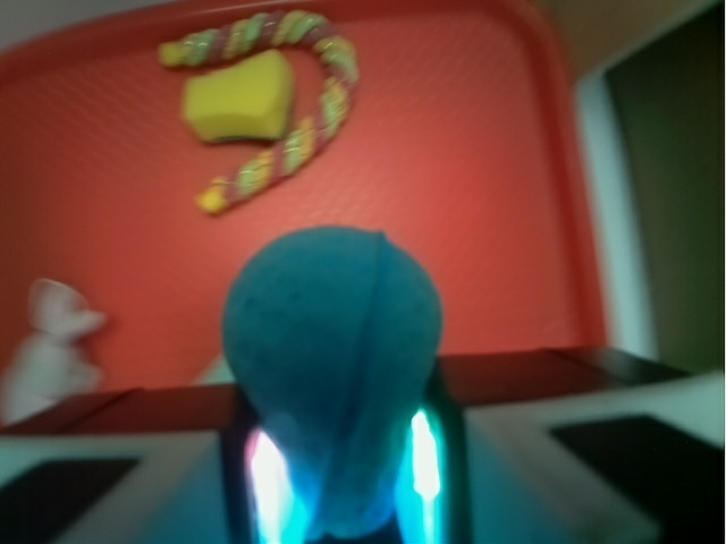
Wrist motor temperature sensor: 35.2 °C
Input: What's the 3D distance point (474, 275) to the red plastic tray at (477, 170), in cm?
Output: About 7.2 centimetres
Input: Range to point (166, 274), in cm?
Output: About 24.1 centimetres
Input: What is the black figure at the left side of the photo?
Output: The figure at the left is white, not black.
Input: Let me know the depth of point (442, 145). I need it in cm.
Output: About 25.2 centimetres
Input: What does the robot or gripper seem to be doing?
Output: Picking up or placing a rounded blue object
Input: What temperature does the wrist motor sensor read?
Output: 35.2 °C
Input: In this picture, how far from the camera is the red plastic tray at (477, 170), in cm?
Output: About 25.3 centimetres
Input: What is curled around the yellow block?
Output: A twisted, multicoloured rope-like object
